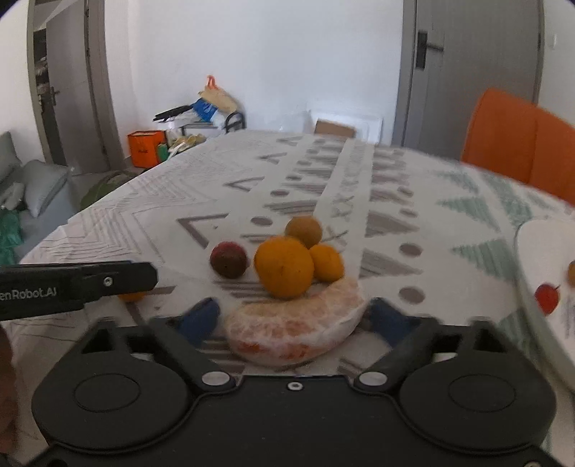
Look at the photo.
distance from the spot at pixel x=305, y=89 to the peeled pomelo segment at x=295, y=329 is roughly sixty-five inches
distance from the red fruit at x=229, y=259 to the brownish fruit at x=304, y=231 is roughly two inches
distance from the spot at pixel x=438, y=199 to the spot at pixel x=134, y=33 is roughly one hundred four inches
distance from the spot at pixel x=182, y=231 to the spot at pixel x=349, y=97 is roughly sixty inches
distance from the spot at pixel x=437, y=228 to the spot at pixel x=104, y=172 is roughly one hundred seventeen inches
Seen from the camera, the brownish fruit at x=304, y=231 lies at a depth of eight inches.
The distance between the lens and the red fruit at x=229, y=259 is seven inches.
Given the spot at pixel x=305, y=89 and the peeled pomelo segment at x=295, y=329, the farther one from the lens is the spot at pixel x=305, y=89.
